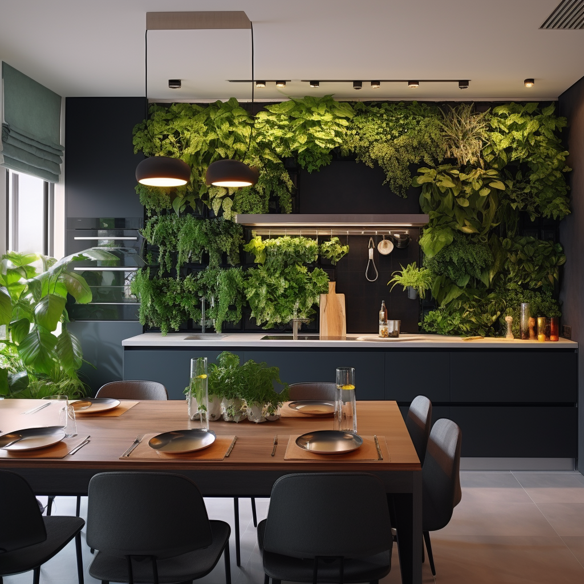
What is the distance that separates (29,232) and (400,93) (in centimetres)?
340

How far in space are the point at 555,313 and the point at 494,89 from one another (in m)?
1.96

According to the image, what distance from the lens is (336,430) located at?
245 centimetres

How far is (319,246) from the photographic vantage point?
17.0 ft

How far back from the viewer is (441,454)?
2.55 metres

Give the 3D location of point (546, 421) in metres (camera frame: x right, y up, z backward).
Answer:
(2.00, -1.02, -4.49)

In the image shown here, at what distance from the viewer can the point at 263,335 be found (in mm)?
5051

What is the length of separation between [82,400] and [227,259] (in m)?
2.33

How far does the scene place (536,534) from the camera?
3.36 metres

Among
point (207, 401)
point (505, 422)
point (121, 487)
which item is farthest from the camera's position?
point (505, 422)

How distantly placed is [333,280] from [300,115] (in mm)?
1484

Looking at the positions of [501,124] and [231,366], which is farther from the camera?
[501,124]

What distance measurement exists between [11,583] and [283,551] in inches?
67.0

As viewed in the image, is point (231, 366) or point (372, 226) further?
point (372, 226)

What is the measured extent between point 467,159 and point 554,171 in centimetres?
71

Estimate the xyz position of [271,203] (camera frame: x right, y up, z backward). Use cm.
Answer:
(-18, 80, -514)

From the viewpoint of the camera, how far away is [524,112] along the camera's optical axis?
4.93m

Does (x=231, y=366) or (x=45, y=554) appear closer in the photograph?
(x=45, y=554)

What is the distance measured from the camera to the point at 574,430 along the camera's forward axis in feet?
14.7

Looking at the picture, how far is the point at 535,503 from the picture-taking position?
12.6 ft

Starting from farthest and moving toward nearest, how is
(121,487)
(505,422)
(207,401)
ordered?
(505,422) → (207,401) → (121,487)

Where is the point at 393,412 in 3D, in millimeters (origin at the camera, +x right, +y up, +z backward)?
(520, -614, -2920)

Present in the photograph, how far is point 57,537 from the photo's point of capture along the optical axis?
2.31 m
